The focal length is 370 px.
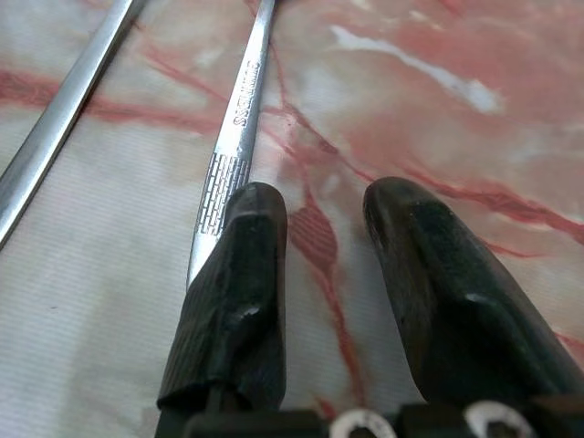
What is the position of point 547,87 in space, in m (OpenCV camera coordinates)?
(0.111, -0.055, 0.155)

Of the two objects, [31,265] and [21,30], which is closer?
[31,265]

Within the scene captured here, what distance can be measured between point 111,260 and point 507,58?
178 mm

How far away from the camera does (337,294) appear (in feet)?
0.335

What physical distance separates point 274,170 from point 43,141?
2.82 inches

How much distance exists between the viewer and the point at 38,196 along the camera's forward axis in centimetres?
10.5

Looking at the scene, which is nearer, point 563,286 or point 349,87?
point 563,286

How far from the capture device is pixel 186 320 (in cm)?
7.2

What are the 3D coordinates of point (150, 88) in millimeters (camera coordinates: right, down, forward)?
(-50, -45, 128)

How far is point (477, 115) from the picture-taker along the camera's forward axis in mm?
142

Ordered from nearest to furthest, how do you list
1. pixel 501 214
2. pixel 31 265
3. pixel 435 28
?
pixel 31 265, pixel 501 214, pixel 435 28

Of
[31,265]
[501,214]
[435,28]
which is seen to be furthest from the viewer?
[435,28]

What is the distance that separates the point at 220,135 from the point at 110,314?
6.3 cm

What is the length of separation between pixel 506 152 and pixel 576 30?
9.8cm

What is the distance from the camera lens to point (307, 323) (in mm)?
97

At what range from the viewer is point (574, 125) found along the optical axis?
14.7 cm

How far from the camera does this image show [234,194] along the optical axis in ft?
0.361

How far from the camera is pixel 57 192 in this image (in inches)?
4.18

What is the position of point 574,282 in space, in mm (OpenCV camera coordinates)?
(90, 21, 114)

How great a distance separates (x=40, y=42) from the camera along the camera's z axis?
131mm

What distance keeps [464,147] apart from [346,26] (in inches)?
2.87

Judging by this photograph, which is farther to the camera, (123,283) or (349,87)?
(349,87)
